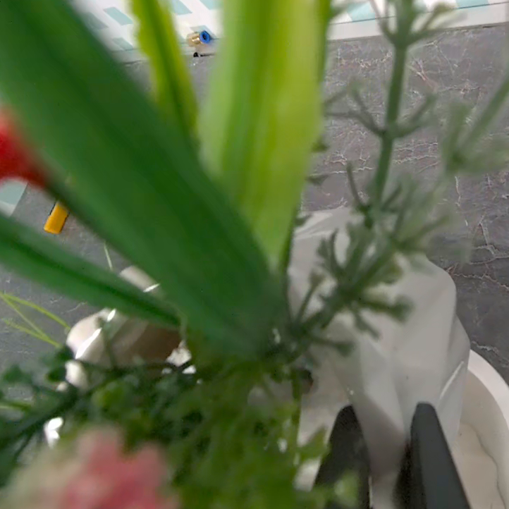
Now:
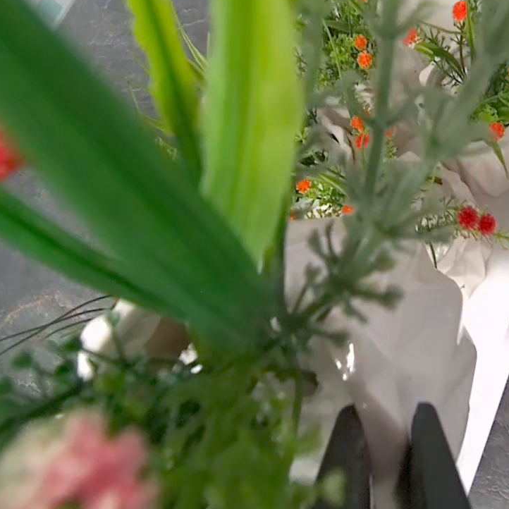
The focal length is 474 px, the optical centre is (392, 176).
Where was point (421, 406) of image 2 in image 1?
on the gripper
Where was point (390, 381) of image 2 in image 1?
moved
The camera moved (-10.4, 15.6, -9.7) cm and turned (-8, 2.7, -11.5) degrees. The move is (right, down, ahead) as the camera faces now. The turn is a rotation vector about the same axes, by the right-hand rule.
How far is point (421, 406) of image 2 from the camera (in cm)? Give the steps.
Match in image 1: it moves with the camera, so can't triangulate
Depth: about 9.2 cm
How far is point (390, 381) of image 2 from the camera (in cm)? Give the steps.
Match in image 1: it moved, so can't triangulate
Depth: about 9.7 cm
